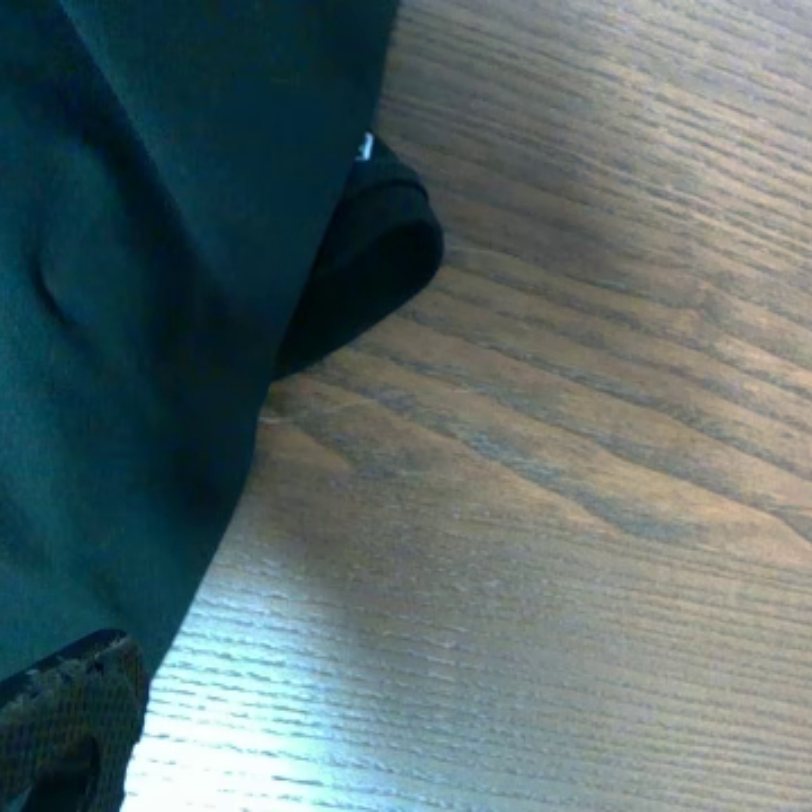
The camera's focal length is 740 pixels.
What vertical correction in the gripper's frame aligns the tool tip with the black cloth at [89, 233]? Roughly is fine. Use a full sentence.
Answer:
The gripper's vertical error to the black cloth at [89, 233], expressed in its own frame, is 36 millimetres up.
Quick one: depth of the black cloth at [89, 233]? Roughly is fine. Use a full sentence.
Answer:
The range from the camera to the black cloth at [89, 233] is 161 millimetres.
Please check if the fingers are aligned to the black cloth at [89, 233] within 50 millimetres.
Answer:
No
